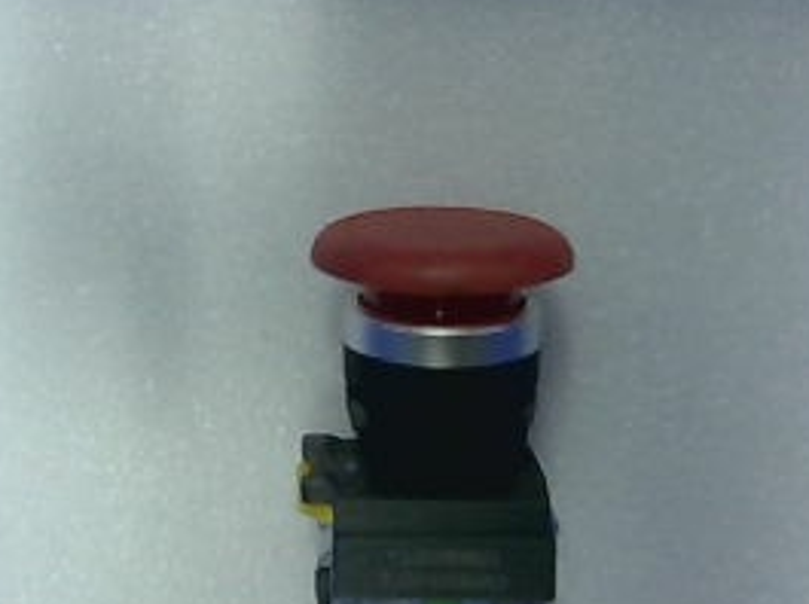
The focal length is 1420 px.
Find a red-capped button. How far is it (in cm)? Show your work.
Location: (431, 266)
Opposite edges: (319, 266), (569, 266)
Apparent size = 569 - 319 = 250 px
Actual size ≈ 3.5 cm
Depth = focal length × actual size / apparent size = 1420 × 3.5 / 250 = 19.9 cm
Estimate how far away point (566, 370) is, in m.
0.231
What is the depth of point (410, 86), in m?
0.226
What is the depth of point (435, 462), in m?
0.205
